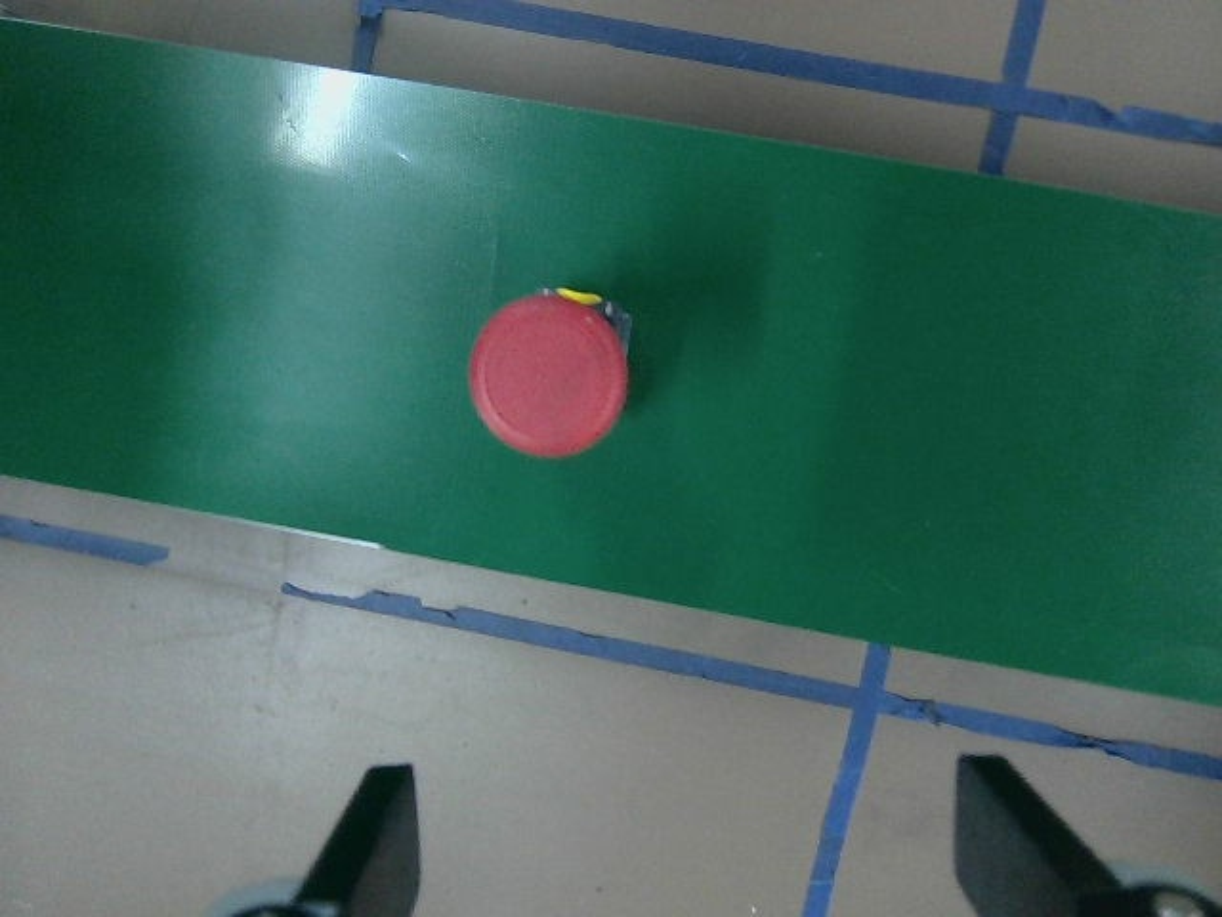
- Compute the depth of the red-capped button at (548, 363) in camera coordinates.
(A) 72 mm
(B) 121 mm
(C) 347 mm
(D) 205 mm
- D
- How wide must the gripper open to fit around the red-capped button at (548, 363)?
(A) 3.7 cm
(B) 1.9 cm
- A
